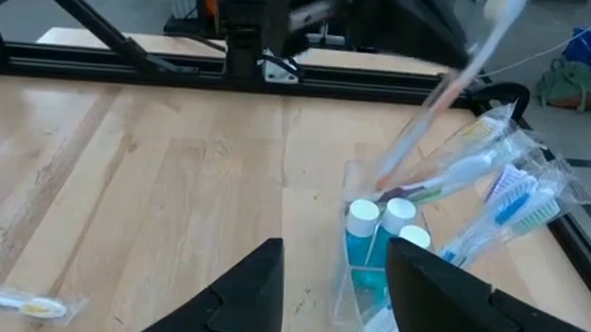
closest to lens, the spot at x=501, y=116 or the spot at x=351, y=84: The spot at x=501, y=116
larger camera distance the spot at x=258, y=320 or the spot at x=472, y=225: The spot at x=472, y=225
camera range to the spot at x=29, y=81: 58.4cm
